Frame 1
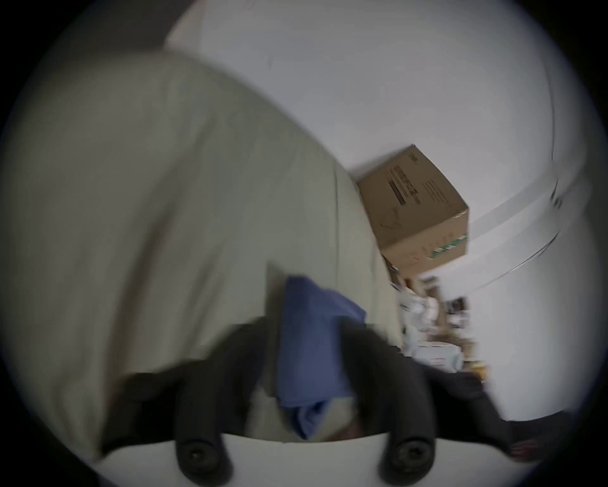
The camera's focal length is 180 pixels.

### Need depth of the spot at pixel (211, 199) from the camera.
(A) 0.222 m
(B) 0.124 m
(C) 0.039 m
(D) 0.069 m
A

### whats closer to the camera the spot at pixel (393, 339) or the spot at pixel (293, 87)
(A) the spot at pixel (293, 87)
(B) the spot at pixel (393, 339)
B

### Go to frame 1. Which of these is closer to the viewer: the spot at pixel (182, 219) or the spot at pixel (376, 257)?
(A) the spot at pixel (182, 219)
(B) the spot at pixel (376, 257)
A

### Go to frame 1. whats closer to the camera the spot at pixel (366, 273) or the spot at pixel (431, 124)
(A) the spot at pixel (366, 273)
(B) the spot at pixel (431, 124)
A

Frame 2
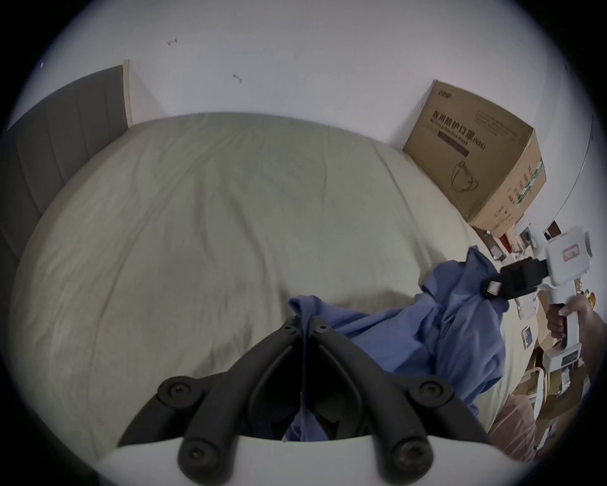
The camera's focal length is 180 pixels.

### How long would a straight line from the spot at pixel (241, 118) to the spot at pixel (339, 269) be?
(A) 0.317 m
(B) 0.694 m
B

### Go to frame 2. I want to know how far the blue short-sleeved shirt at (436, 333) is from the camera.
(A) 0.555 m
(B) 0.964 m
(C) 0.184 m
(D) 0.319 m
C

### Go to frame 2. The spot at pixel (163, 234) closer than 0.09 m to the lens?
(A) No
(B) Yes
A

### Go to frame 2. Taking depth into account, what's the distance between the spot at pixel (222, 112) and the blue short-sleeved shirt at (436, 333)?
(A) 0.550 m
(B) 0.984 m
B

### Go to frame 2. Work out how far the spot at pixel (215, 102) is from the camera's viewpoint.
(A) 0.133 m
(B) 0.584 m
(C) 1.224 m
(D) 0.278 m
B

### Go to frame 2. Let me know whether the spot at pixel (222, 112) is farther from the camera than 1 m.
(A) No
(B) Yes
A

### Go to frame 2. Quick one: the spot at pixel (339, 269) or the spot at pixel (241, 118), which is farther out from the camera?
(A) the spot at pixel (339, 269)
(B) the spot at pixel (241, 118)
B

